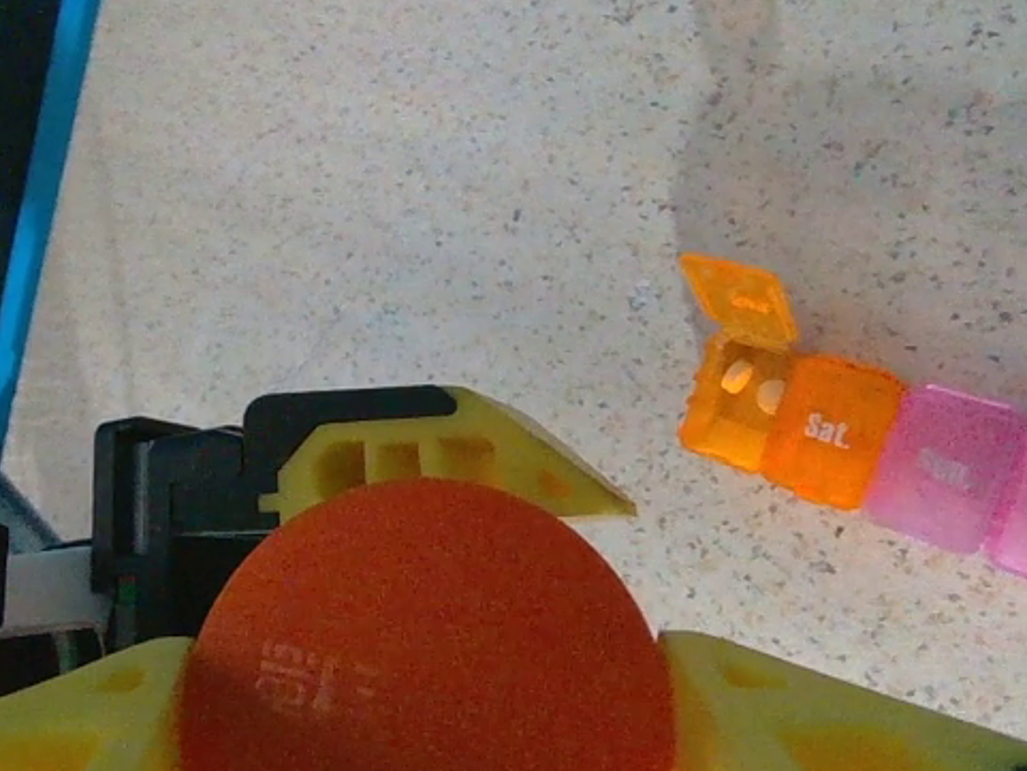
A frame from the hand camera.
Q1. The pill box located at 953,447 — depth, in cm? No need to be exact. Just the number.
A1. 21

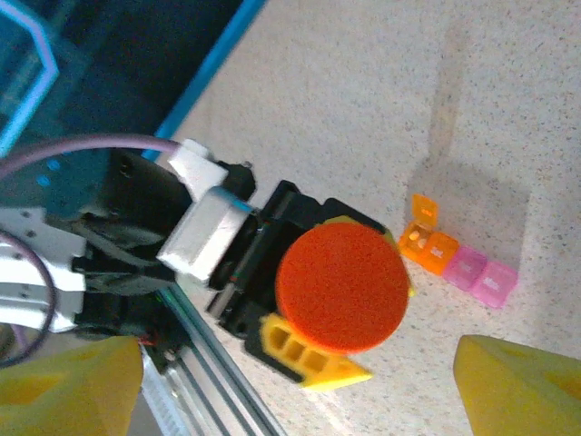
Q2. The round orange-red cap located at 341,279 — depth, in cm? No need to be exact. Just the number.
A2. 13

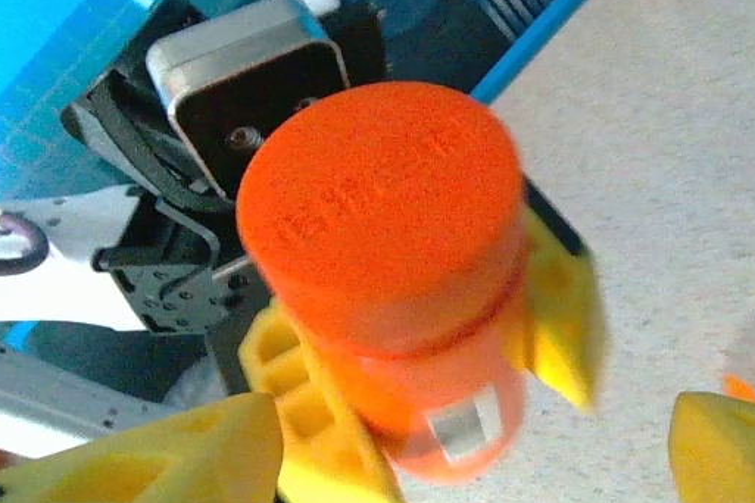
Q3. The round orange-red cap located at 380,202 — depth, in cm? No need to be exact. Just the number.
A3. 9

